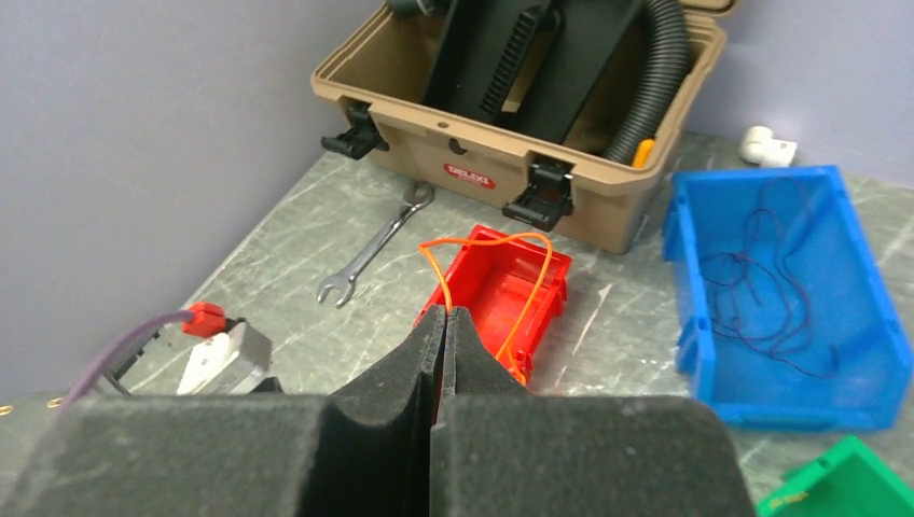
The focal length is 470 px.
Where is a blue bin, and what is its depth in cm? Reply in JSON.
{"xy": [691, 312], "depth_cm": 41.7}
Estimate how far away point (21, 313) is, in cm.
54.2
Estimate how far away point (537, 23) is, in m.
0.505
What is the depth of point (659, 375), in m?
0.493
